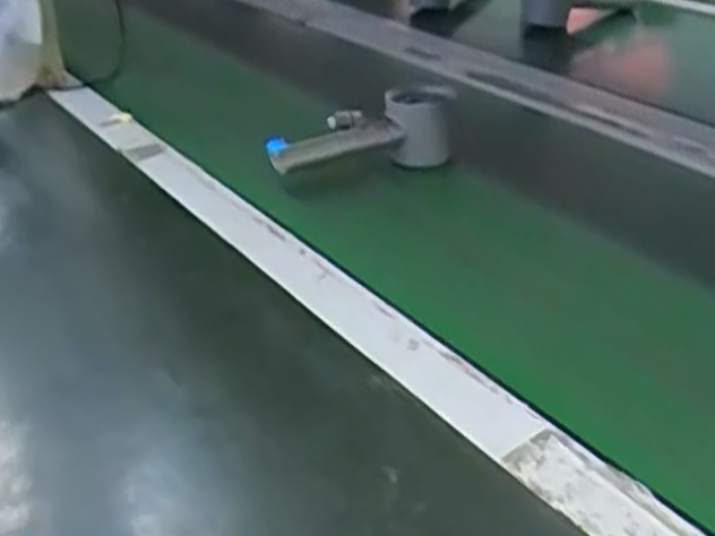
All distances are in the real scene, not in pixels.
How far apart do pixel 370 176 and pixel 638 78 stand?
23.58 inches

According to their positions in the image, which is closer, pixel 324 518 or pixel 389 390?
pixel 324 518

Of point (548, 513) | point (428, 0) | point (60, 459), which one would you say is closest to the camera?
point (548, 513)

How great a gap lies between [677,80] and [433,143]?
23.92 inches

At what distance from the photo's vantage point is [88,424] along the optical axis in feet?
1.532

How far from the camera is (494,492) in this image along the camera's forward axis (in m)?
0.416

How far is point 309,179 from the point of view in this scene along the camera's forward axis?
69.5cm

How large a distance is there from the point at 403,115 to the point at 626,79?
55.5 cm

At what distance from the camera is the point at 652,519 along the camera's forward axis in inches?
15.22

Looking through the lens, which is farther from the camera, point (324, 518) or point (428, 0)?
point (428, 0)

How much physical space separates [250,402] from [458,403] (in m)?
0.111

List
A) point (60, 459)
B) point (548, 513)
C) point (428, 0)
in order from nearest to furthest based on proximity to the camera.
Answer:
point (548, 513), point (60, 459), point (428, 0)

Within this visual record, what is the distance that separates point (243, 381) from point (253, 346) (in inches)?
1.06

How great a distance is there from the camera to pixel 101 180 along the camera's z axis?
724mm

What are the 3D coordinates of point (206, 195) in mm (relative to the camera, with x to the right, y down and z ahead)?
(-115, -56, 689)

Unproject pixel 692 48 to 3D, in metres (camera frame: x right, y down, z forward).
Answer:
(0.441, -0.289, 1.156)

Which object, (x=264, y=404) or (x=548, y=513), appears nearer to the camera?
(x=548, y=513)

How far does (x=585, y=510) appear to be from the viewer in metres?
0.396

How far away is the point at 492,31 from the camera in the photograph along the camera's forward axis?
1249 mm

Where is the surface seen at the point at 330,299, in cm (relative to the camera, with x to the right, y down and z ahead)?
(-1.6, 1.9, 55.8)

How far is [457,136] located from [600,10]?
1.518 feet

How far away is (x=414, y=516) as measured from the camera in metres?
0.409

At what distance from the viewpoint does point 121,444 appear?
44.9 cm
